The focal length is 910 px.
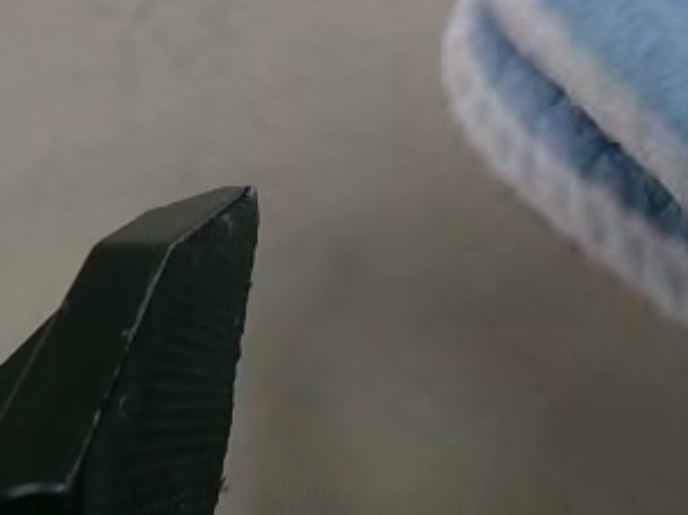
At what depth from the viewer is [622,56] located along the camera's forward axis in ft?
0.381

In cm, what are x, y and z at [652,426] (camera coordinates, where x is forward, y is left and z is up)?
(11.2, -3.8, -2.1)

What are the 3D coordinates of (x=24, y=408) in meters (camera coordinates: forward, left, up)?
(0.066, 0.022, -0.010)

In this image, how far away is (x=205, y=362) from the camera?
87mm

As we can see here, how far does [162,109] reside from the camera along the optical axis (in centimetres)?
16.1

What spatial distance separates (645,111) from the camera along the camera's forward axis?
0.368 ft

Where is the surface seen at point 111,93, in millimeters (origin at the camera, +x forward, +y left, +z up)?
(166, 42, 30)

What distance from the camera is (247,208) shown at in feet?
0.338

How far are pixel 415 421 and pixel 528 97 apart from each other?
0.149ft

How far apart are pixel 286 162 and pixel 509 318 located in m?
0.046

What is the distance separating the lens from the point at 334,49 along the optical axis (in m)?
0.158

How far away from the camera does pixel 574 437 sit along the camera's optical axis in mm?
115

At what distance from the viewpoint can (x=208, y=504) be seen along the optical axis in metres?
0.089

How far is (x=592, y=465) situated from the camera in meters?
0.113

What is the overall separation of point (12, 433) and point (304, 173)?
8.5cm

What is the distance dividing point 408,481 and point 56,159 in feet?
0.277

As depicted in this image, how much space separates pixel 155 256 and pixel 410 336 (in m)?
0.057

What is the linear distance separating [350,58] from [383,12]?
0.038 ft
